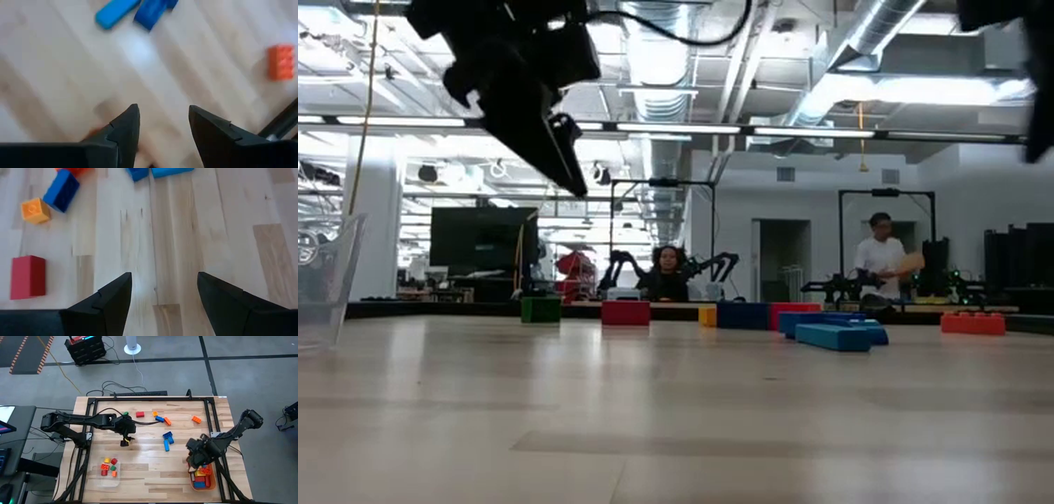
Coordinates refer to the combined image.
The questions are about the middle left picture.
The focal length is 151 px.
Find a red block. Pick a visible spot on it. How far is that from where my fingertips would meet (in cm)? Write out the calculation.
Where the fingertips would meet: pixel (164, 279), depth ≈ 11.0 cm
Red block: pixel (27, 276), depth ≈ 21.4 cm
Ahead = object depth - fingertip depth = 21.4 - 11.0 = 10.4 cm
Right of the fingertips ≈ -18.5 cm
Down from the fingertips ≈ 1.4 cm
Straight-line distance = √(ahead² + right² + down²) = √(10.4² + (-18.5)² + 1.4²) = 21.3 cm
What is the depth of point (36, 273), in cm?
22.5
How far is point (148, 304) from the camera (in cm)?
22.5
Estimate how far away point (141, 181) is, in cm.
27.6
